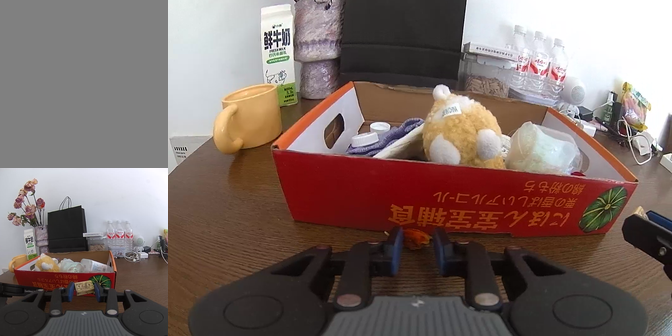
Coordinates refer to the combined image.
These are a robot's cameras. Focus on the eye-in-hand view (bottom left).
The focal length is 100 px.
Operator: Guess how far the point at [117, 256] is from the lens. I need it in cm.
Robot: 53.5 centimetres
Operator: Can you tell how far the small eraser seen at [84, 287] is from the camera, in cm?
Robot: 12.0 centimetres
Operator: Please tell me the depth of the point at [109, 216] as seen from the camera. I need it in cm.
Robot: 62.4 centimetres
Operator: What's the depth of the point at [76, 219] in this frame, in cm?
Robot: 56.0 centimetres
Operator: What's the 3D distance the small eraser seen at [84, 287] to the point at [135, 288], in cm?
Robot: 19.7 centimetres
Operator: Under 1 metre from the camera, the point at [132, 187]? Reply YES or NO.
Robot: YES
